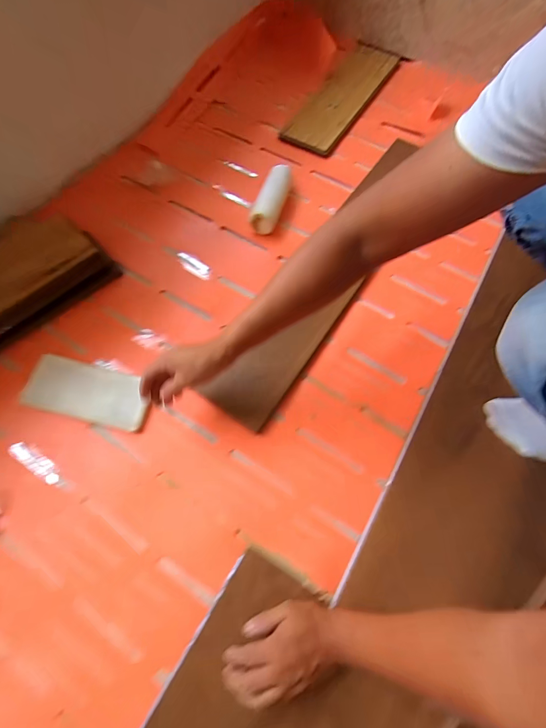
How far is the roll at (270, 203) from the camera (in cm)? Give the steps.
Edge pixels: (286, 164), (257, 234)
True size ≈ 18.9 cm
Apparent size = √((286 − 257)² + (234 − 164)²) = 76 px
Focal length ≈ 310 px
Distance from the camera = focal length × true size / apparent size = 310 × 18.9 / 76 = 77.1 cm
